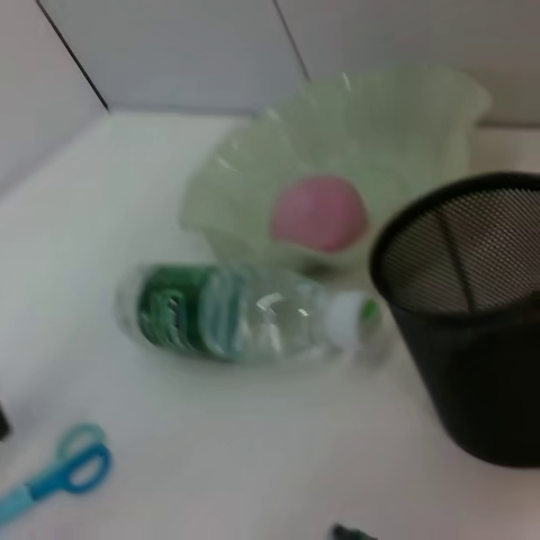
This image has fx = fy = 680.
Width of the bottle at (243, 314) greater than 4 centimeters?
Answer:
yes
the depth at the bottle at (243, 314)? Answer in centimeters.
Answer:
39.2
